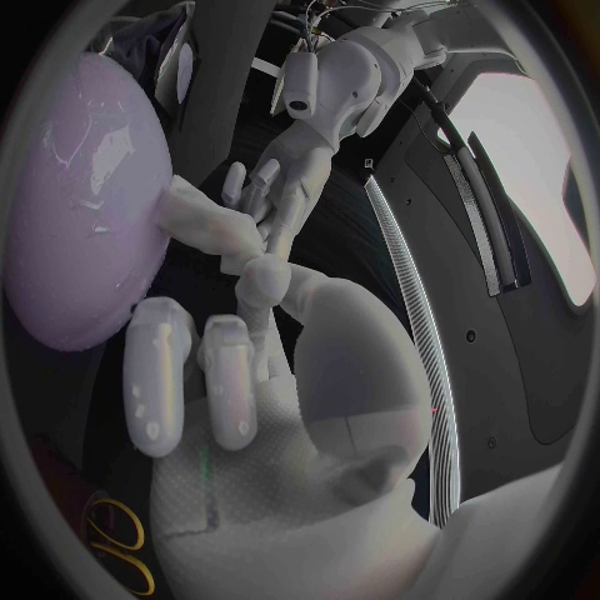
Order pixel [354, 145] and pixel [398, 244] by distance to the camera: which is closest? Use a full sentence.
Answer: In this photo, of pixel [354, 145] and pixel [398, 244], the one closer to the camera is pixel [398, 244].
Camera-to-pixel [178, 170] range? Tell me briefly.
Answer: Measured from the camera, pixel [178, 170] is 0.26 m away.
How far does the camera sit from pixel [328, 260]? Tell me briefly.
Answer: Pixel [328, 260] is at a depth of 1.15 m.
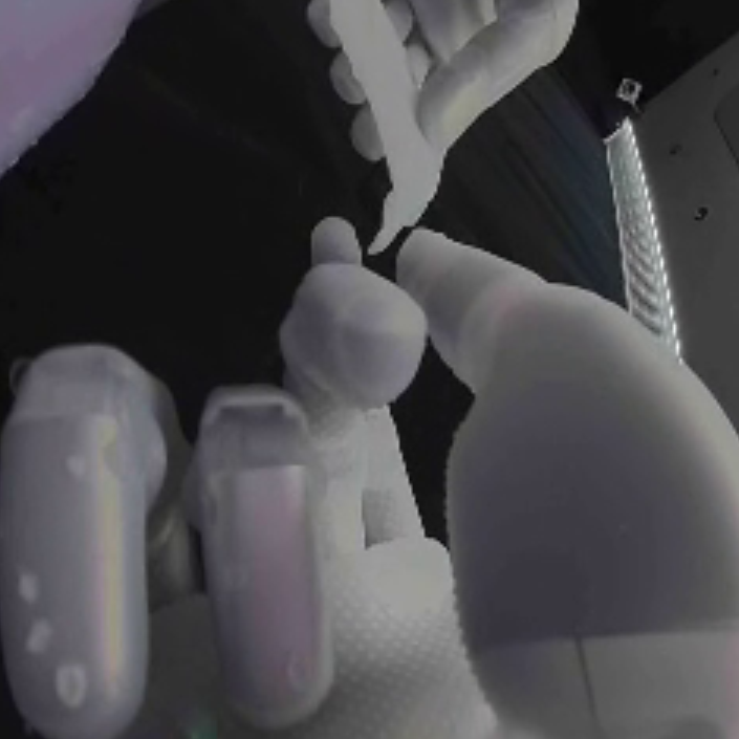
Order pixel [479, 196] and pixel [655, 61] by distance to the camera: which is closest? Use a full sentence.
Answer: In this photo, of pixel [479, 196] and pixel [655, 61], the one closer to the camera is pixel [479, 196].
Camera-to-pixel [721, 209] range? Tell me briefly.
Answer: Measured from the camera, pixel [721, 209] is 1.67 m away.
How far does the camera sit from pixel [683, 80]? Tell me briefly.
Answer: Pixel [683, 80] is at a depth of 2.22 m.
